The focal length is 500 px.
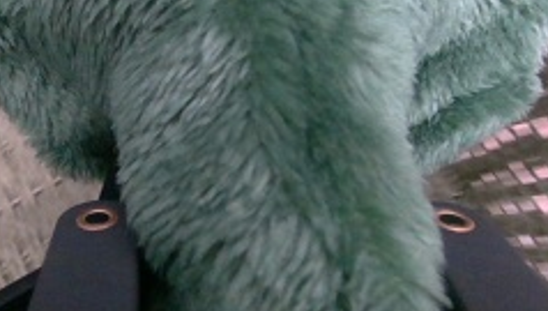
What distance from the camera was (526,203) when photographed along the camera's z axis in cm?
22.6

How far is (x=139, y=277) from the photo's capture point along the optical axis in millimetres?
65

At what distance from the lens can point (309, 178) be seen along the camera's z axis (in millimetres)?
67

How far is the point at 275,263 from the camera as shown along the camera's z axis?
0.065m

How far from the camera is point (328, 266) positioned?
0.213 ft

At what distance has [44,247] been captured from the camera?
216 millimetres

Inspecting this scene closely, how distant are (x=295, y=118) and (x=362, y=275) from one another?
0.070ft

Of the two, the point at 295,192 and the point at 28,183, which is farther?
the point at 28,183

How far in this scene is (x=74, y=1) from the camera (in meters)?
0.072

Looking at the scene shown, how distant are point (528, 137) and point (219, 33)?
0.172 m

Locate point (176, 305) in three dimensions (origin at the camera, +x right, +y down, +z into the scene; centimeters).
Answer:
(-1.4, 2.1, 7.0)

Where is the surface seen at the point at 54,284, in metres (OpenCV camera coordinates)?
(-0.028, 0.016, 0.061)

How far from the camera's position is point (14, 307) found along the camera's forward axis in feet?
0.228

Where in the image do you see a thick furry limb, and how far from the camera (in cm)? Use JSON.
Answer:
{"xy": [275, 213], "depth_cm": 6.6}

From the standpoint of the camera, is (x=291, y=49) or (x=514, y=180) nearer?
(x=291, y=49)
